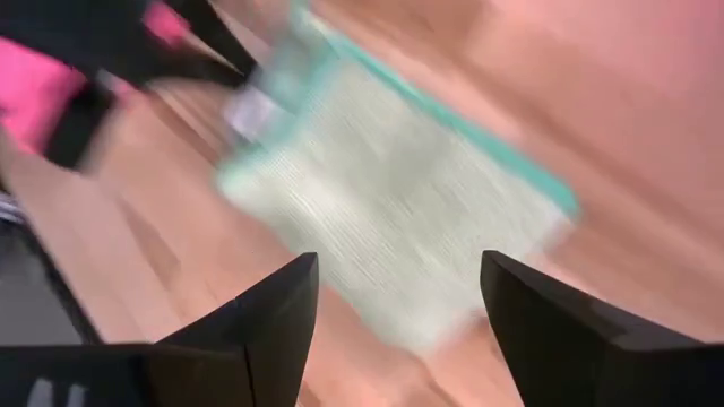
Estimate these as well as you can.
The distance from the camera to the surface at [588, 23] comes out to 16.7 cm.
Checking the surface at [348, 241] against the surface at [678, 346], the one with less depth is the surface at [678, 346].
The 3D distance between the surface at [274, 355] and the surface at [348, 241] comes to 15.4 cm.
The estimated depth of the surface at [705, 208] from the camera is 15.0 cm.
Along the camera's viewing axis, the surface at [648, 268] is 15.9 cm out.
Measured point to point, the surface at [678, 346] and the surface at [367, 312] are 18.2 cm apart.
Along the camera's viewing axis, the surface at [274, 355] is 6.9 cm out.
